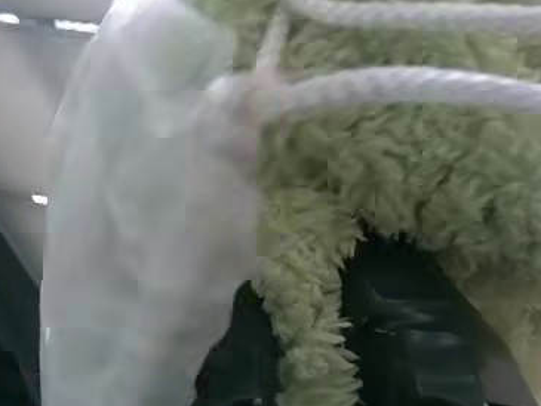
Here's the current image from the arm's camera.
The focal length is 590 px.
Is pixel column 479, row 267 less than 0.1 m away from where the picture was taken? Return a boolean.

True

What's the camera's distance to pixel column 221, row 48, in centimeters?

7.6 cm

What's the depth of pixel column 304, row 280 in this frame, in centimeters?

7.2 cm

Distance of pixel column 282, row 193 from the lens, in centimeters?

7.5 cm

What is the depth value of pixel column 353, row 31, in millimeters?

73 mm

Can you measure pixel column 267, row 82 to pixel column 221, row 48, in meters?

0.009 m

